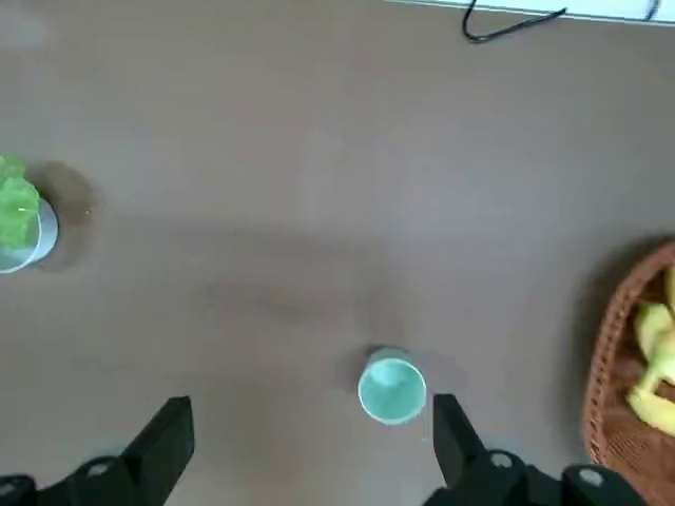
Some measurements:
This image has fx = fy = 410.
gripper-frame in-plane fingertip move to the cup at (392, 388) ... 0.08 m right and 0.16 m down
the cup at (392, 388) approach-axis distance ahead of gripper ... 0.37 m
